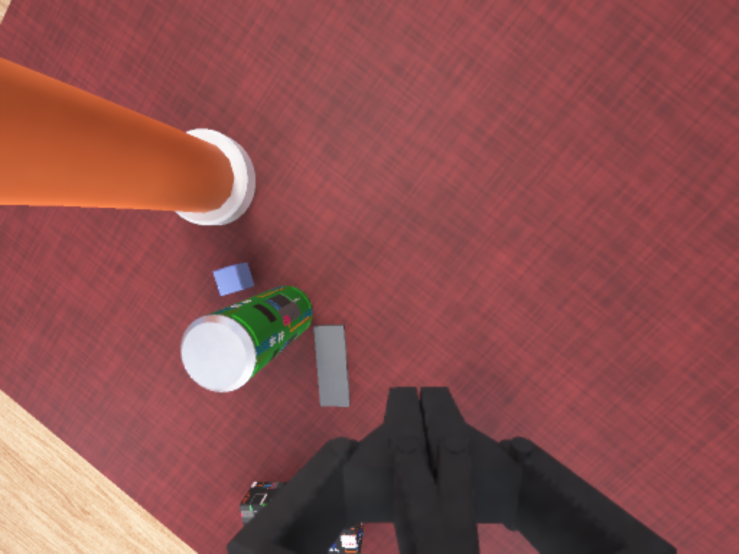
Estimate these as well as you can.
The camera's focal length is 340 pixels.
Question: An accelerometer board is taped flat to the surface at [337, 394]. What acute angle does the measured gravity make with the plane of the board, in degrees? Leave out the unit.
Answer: 90

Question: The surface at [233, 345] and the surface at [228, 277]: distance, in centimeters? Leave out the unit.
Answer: 13

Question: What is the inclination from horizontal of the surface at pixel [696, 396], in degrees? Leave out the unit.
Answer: 0

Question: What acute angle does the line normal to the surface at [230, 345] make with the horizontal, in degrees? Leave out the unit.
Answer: 90

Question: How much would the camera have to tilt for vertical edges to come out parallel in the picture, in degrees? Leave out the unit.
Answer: 79

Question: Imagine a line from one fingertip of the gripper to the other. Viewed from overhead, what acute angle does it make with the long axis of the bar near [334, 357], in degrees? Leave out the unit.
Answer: 88

